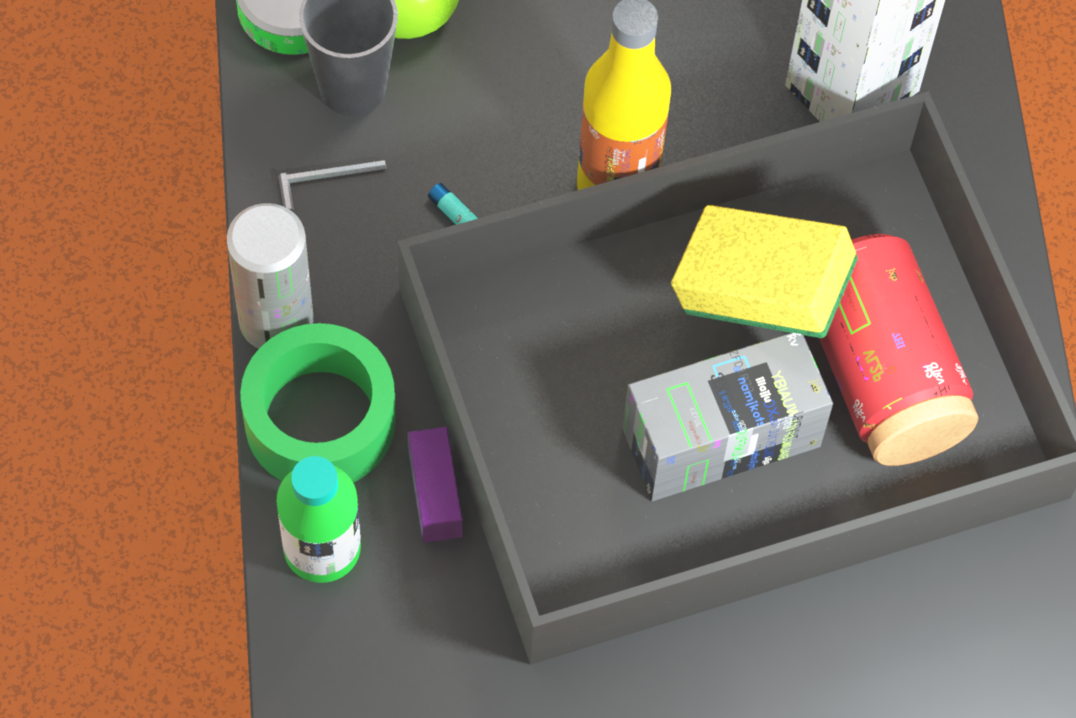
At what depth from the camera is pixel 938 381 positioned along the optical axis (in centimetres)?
200.3

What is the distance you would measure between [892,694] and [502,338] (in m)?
0.375

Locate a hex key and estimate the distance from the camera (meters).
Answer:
(322,174), 2.149 meters

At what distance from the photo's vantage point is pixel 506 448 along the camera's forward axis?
2.063 m

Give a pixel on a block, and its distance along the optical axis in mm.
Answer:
(435, 484), 2018 mm

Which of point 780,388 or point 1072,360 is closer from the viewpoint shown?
point 780,388

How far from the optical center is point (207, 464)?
2999 mm

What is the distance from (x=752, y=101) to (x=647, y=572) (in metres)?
0.388

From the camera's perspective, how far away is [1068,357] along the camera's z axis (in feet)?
10.093

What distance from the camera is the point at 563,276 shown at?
212.2cm

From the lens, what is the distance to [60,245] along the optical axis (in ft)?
10.174

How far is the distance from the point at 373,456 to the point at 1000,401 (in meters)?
0.448

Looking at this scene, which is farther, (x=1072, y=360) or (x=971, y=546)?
(x=1072, y=360)

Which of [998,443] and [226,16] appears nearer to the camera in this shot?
[998,443]

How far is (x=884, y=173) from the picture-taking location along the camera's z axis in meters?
2.165

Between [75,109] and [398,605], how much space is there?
130.1 centimetres

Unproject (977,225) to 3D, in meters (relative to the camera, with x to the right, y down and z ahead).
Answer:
(0.310, -0.094, 2.072)

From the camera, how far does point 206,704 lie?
2891 mm

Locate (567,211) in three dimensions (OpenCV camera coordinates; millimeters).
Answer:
(21, -105, 2080)
